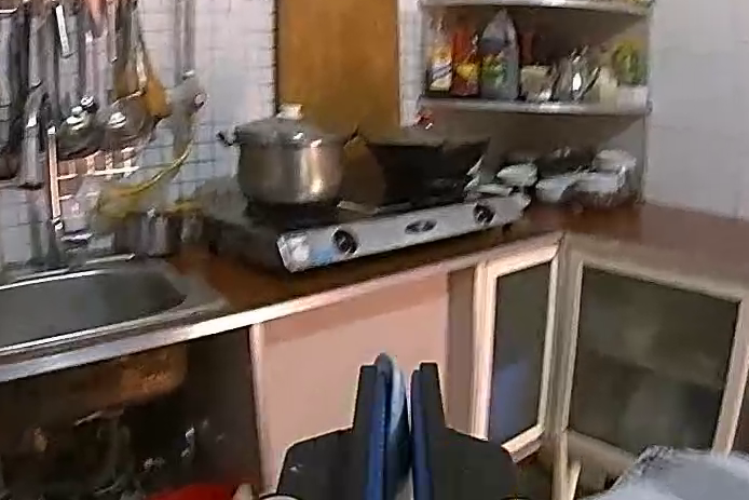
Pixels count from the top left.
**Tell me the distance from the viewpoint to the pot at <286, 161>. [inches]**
~53.0 inches

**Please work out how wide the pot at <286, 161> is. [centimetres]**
~24.1 centimetres

